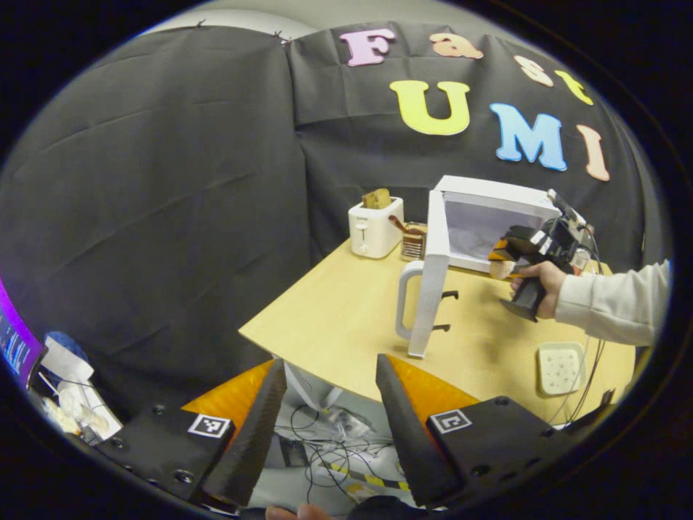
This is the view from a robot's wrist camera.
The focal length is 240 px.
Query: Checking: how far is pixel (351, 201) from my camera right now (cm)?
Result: 113.3
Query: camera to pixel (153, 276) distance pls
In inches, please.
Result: 21.3
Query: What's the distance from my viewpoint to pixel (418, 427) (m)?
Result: 0.064
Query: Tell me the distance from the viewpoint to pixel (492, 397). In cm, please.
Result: 29.4
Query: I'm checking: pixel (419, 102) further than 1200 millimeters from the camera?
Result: nope
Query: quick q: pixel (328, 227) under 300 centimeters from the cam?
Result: yep
